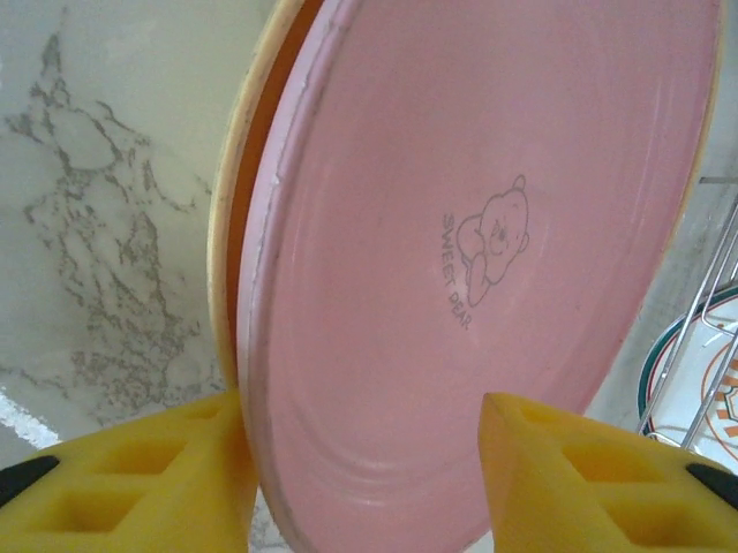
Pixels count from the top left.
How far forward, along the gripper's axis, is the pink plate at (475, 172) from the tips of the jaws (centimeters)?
Around 5.7 centimeters forward.
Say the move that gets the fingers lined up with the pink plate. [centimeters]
Slide 2.8 centimeters right and 3.5 centimeters up.
